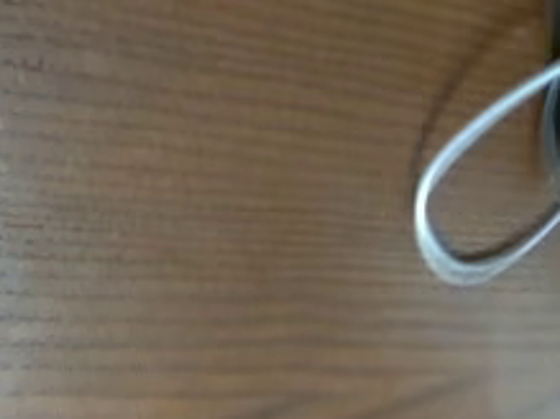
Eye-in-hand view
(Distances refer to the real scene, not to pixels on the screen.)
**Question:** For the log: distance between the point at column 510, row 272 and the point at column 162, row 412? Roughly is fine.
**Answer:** 13 centimetres

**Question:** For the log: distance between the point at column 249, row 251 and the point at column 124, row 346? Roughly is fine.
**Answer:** 4 centimetres

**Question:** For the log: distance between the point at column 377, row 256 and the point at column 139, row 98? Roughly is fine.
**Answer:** 10 centimetres

